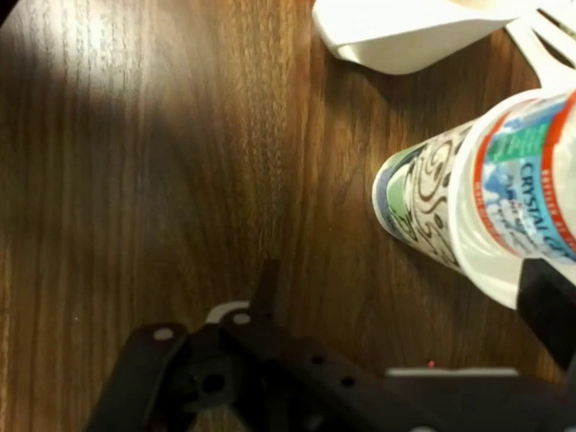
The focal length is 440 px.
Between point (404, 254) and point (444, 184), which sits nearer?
point (444, 184)

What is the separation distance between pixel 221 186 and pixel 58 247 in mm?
93

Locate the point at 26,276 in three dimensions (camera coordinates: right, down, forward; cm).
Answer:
(-14.0, 3.3, 24.7)

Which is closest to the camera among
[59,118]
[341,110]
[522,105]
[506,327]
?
[522,105]

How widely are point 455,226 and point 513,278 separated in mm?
34

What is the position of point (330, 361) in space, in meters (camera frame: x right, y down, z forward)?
(0.009, 0.030, 0.090)

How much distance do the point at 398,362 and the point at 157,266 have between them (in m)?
0.168

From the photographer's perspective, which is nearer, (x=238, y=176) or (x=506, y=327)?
(x=238, y=176)

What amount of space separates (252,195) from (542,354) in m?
0.245

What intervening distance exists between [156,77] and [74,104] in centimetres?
4.5

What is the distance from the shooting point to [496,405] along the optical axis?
0.273 ft

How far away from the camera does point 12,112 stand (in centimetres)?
23.9

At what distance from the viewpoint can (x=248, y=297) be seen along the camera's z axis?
0.886 feet

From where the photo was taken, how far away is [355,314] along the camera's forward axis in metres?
0.284

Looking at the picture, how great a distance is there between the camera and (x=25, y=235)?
0.245m

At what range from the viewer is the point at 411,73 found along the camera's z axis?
0.278m

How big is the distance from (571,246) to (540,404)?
70 millimetres

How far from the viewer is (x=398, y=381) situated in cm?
8.7

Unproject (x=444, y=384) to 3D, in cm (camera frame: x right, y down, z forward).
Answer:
(3.3, 3.5, 9.0)

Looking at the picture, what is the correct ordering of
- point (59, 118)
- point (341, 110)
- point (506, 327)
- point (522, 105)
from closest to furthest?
1. point (522, 105)
2. point (59, 118)
3. point (341, 110)
4. point (506, 327)

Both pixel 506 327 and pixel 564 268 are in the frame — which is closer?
pixel 564 268

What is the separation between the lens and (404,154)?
0.248 meters

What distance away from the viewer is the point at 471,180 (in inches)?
6.51
